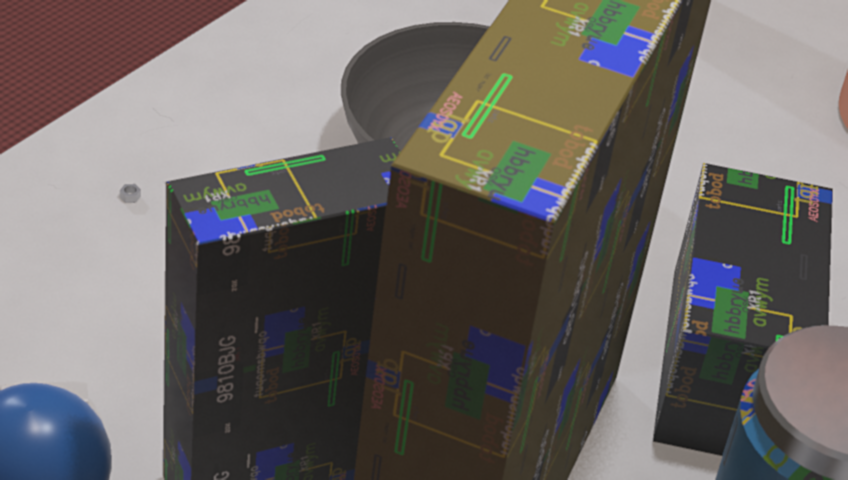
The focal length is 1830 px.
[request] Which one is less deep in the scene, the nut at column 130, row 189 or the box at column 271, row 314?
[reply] box
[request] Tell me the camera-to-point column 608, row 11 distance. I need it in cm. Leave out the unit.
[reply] 65.6
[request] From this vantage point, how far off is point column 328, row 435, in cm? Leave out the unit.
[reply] 79.0
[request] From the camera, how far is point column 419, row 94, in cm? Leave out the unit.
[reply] 102.7
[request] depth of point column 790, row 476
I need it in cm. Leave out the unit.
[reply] 69.8
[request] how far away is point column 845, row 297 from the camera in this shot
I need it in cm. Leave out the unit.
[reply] 96.0
